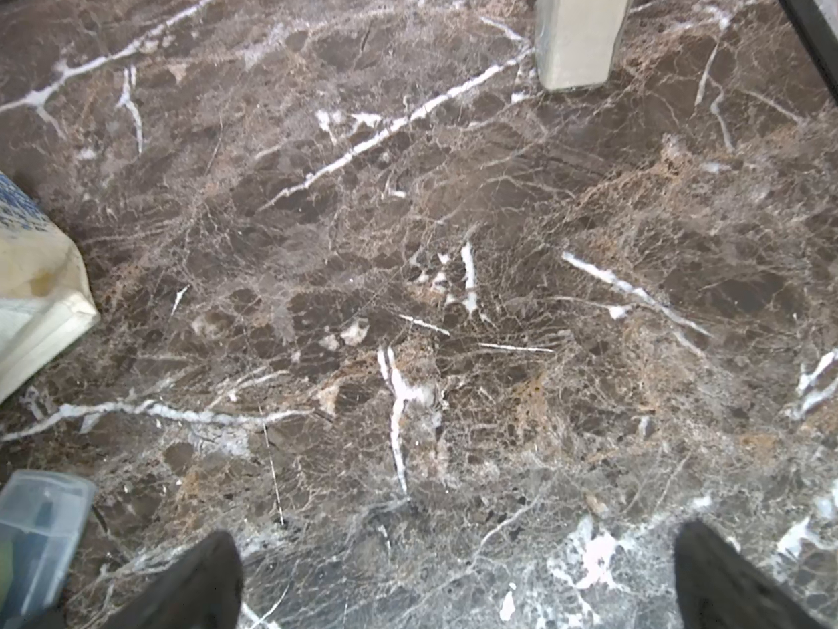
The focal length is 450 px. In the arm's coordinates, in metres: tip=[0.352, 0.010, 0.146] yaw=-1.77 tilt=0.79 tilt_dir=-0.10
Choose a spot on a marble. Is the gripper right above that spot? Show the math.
Marble: at (490, 327)
Spot straight below the gripper: (482, 497)
Offset right in the picture ≈ 0.004 m
Offset up in the picture ≈ 0.080 m
Picture right, in the arm's axes = (cos(yaw), sin(yaw)) = (cos(-1.77), sin(-1.77)) = (-0.198, -0.980)
Picture up, in the arm's axes = (-sin(yaw), cos(yaw)) = (0.980, -0.198)
Move = offset right * picture right + offset up * picture up = 0.004 * (-0.198, -0.980) + 0.080 * (0.980, -0.198) = (0.078, -0.020) m
New position = tip + move = (0.352, 0.010) + (0.078, -0.020) = (0.430, -0.010) m
Length of the move = sqrt(0.078^2 + (-0.020)^2) = 0.081 m
Lined up (within 0.02 m)? 0.081 >= 0.02, so no
